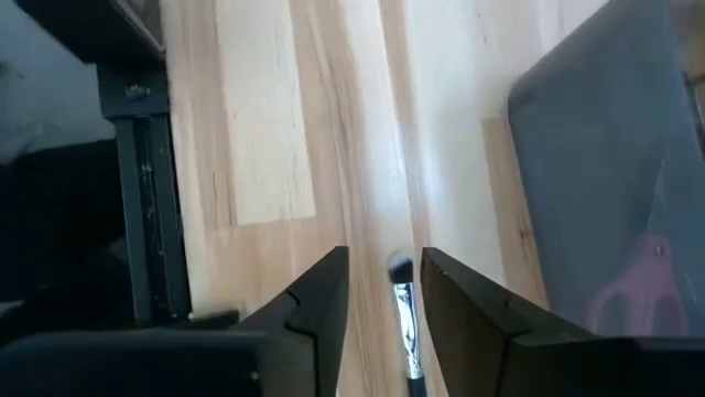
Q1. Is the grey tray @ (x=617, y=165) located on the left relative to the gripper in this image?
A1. No

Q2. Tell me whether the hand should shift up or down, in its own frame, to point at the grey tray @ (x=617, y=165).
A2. Up

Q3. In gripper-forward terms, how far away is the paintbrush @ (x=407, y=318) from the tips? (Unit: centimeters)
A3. Around 3.6 cm

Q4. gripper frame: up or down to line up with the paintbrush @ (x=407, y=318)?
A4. Down

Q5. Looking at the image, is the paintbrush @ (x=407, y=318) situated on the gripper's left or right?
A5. Right

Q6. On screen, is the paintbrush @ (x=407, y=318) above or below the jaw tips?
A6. Below

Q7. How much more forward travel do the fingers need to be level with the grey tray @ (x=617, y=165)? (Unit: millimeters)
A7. Around 23 mm

